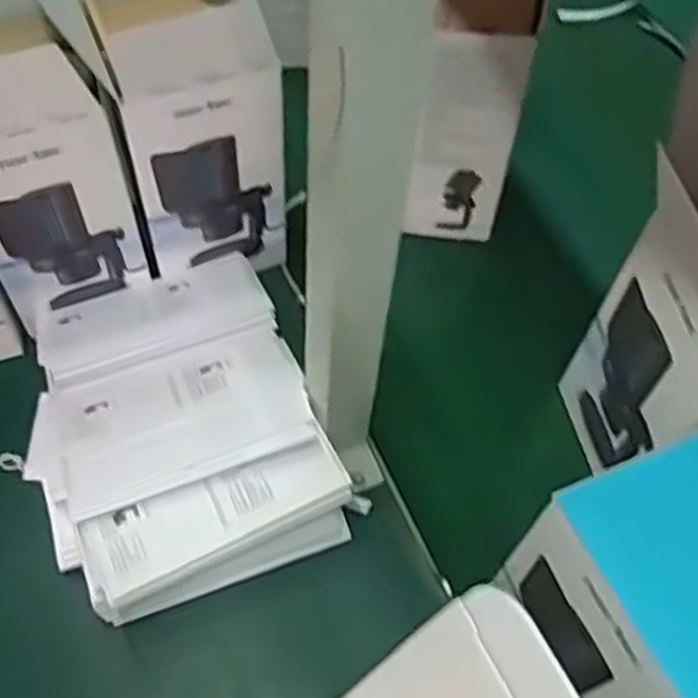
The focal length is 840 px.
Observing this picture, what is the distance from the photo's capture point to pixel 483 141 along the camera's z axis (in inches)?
26.09

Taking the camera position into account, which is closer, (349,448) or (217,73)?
(217,73)

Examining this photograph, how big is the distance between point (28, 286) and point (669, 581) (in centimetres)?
48.9

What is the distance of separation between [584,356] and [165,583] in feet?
1.168

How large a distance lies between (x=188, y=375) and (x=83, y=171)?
0.175 m

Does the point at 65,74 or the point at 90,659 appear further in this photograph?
the point at 90,659

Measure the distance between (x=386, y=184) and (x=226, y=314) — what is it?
0.853ft

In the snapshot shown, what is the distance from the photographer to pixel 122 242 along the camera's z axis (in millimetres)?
645

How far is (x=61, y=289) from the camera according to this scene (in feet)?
2.166

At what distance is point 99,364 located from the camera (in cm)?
64.8

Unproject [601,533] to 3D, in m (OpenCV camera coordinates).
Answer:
(0.117, 0.085, 0.420)

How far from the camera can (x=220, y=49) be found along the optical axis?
518 mm

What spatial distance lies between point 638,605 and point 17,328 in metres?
0.506

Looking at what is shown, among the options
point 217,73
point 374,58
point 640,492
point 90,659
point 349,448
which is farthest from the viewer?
point 349,448

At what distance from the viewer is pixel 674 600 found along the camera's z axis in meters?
0.407

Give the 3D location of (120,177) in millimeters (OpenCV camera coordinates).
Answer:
(-167, -126, 590)

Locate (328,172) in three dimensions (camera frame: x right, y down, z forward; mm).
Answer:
(-11, -94, 440)

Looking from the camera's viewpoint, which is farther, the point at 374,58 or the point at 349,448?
the point at 349,448

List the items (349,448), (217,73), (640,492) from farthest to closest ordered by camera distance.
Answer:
(349,448)
(217,73)
(640,492)

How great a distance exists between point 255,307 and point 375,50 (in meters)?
0.342

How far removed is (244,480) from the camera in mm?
595

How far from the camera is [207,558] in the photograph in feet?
1.896

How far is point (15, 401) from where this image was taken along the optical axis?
2.203ft
